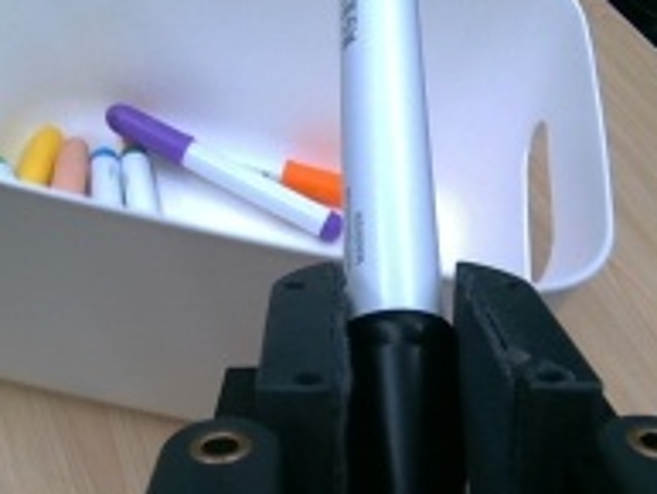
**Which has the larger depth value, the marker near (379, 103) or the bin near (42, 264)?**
bin

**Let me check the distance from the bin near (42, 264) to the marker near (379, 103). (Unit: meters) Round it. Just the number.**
0.13

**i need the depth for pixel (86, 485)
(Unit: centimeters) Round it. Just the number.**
30

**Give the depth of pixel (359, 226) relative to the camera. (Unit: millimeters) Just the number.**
129

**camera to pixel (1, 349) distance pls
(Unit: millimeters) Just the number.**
283

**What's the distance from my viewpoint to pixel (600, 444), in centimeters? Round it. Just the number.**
7

